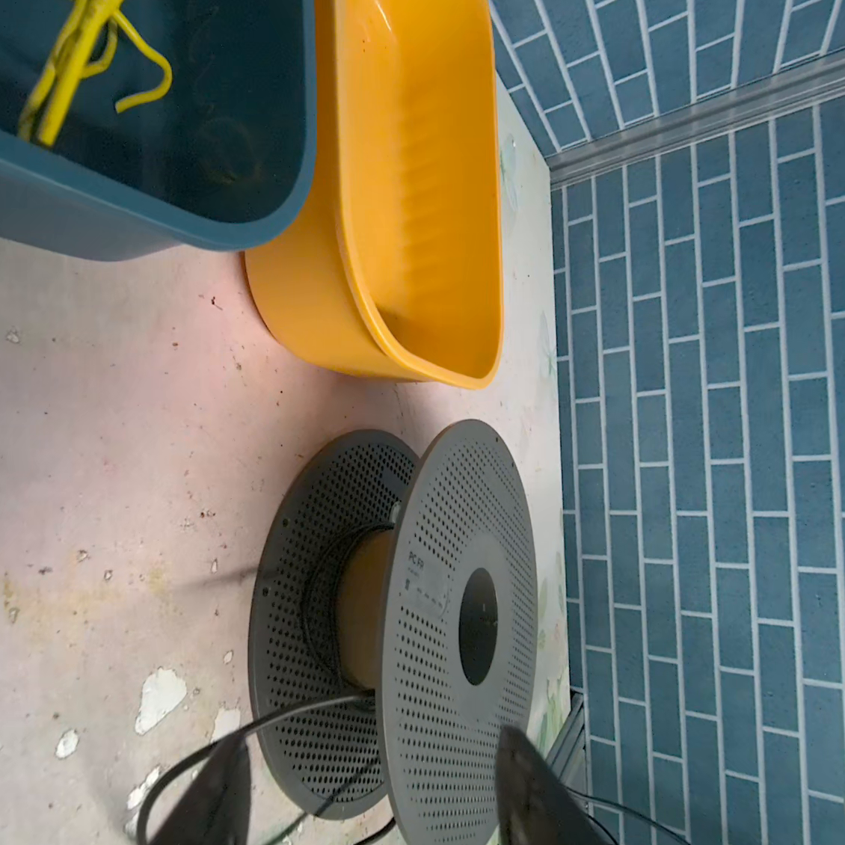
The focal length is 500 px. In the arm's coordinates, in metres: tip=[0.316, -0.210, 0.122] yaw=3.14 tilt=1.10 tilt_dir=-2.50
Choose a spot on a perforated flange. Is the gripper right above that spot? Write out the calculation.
Perforated flange: at (321, 750)
Going straight down, the gripper lands at: (54, 663)
Offset right in the picture ≈ 0.127 m
Offset up in the picture ≈ -0.068 m
Picture right, in the arm's axes = (cos(yaw), sin(yaw)) = (cos(3.14), sin(3.14)) = (-1.000, 0.002)
Picture up, in the arm's axes = (-sin(yaw), cos(yaw)) = (-0.002, -1.000)
Move = offset right × picture right + offset up × picture up = 0.127 × (-1.000, 0.002) + (-0.068) × (-0.002, -1.000) = (-0.127, 0.068) m
New position = tip + move = (0.316, -0.210) + (-0.127, 0.068) = (0.189, -0.142) m
Distance to move = √((-0.127)² + 0.068²) = 0.144 m
Lined up (within 0.02 m)? 0.144 ≥ 0.02, so no
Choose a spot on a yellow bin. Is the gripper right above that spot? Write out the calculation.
Yellow bin: at (421, 186)
Going straight down, the gripper lands at: (54, 663)
Offset right in the picture ≈ 0.200 m
Offset up in the picture ≈ 0.240 m
Picture right, in the arm's axes = (cos(yaw), sin(yaw)) = (cos(3.14), sin(3.14)) = (-1.000, 0.002)
Picture up, in the arm's axes = (-sin(yaw), cos(yaw)) = (-0.002, -1.000)
Move = offset right × picture right + offset up × picture up = 0.200 × (-1.000, 0.002) + 0.240 × (-0.002, -1.000) = (-0.200, -0.240) m
New position = tip + move = (0.316, -0.210) + (-0.200, -0.240) = (0.116, -0.450) m
Distance to move = √((-0.200)² + (-0.240)²) = 0.312 m
Lined up (within 0.02 m)? 0.312 ≥ 0.02, so no
